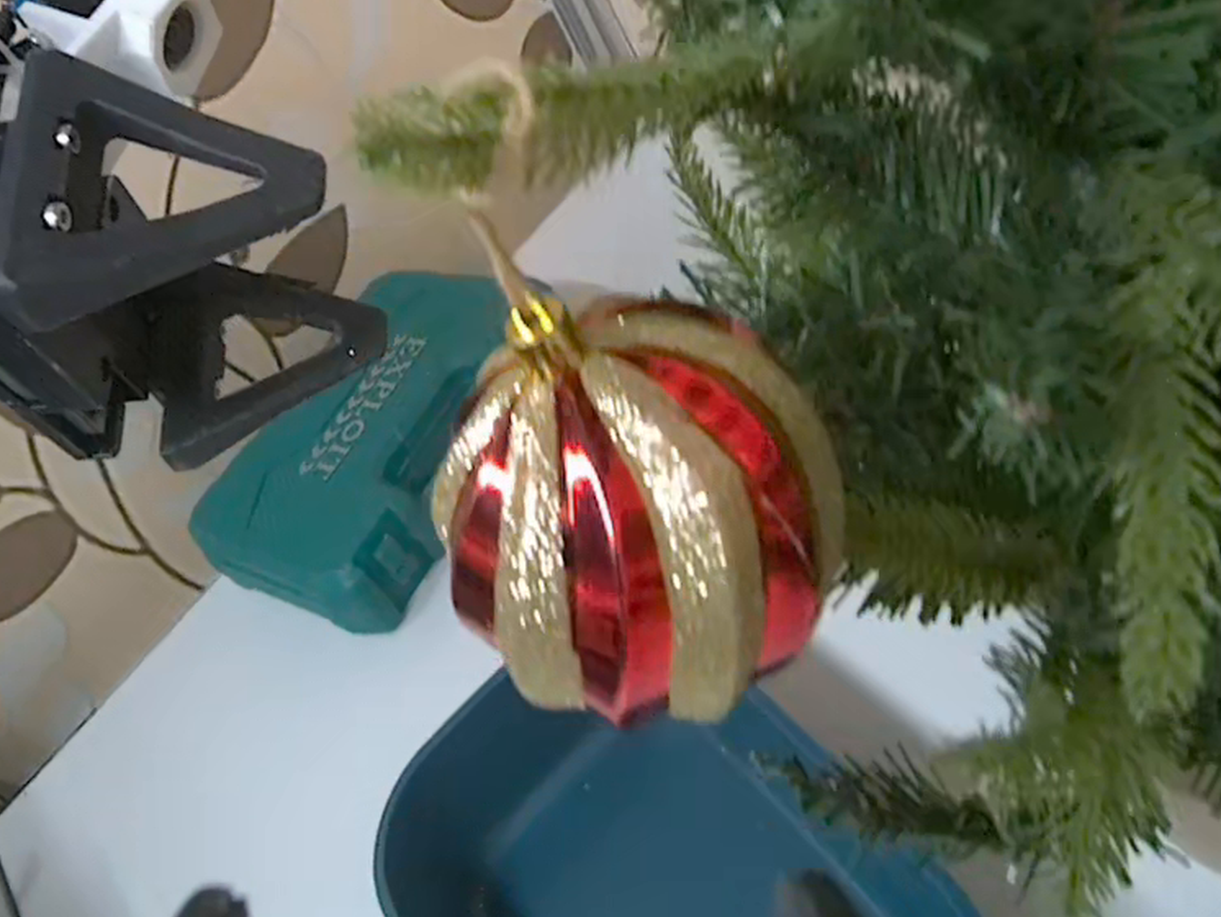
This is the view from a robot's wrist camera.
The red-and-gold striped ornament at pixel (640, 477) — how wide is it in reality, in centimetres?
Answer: Probably around 7.3 cm.
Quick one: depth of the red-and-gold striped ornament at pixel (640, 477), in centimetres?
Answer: About 18.2 cm.
